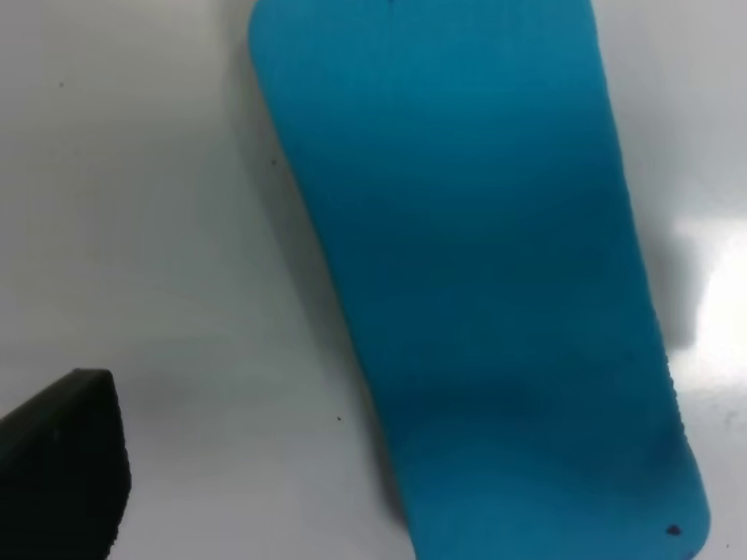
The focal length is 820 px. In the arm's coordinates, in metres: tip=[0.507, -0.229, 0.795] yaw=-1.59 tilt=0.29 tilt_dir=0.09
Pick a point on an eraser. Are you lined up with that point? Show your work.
Eraser: pixel (470, 253)
Spot straight below the gripper: (446, 387)
Error right in the picture ≈ 0.004 m
Error up in the picture ≈ 0.025 m
Picture right, in the arm's axes = (cos(yaw), sin(yaw)) = (cos(-1.59), sin(-1.59)) = (-0.019, -1.000)
Picture up, in the arm's axes = (-sin(yaw), cos(yaw)) = (1.000, -0.019)
Move = error right * picture right + error up * picture up = 0.004 * (-0.019, -1.000) + 0.025 * (1.000, -0.019) = (0.025, -0.004) m
New position = tip + move = (0.507, -0.229) + (0.025, -0.004) = (0.532, -0.233) m
Distance to move = sqrt(0.025^2 + (-0.004)^2) = 0.025 m
Lined up (within 0.02 m)? 0.025 >= 0.02, so no
